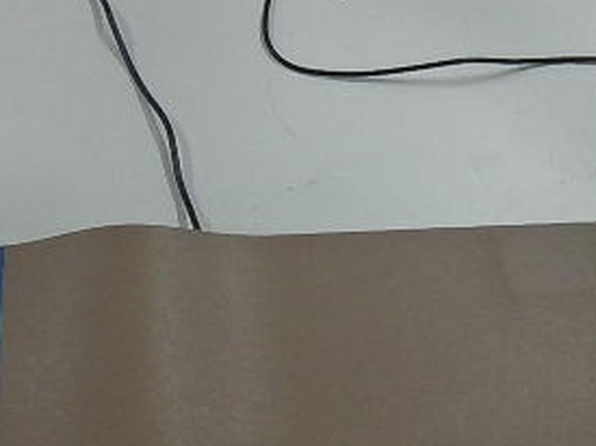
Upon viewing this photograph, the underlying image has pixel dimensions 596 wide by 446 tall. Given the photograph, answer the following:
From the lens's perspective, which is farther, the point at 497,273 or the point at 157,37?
the point at 157,37

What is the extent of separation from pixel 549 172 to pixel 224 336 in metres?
0.270

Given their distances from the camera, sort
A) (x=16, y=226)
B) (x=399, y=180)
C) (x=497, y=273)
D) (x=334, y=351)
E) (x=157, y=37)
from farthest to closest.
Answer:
1. (x=157, y=37)
2. (x=399, y=180)
3. (x=16, y=226)
4. (x=497, y=273)
5. (x=334, y=351)

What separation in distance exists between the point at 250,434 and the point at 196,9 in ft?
1.097

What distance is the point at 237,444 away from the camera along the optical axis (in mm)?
359

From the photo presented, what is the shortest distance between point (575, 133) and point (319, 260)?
0.842 feet

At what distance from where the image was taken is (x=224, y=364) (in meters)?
0.375

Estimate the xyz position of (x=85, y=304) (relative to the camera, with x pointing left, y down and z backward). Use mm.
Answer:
(79, 30, -383)

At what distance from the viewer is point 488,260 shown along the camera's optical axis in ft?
1.343

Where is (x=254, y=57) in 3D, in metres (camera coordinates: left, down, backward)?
(0.025, -0.099, -0.604)

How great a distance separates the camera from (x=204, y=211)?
542mm

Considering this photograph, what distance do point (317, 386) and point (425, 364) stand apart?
43 millimetres

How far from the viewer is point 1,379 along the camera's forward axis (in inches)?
14.40

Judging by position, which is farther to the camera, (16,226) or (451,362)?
(16,226)

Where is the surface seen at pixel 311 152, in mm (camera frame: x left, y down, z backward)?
(-8, -40, -569)

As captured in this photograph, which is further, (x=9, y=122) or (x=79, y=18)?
(x=79, y=18)

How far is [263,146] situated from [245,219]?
5.1cm

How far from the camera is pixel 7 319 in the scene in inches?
14.91

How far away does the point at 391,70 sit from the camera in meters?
0.607

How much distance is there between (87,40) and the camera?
1.971 ft

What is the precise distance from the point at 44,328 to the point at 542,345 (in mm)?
190

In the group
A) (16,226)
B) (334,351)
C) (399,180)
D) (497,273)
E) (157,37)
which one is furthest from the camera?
(157,37)

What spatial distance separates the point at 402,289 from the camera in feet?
1.310
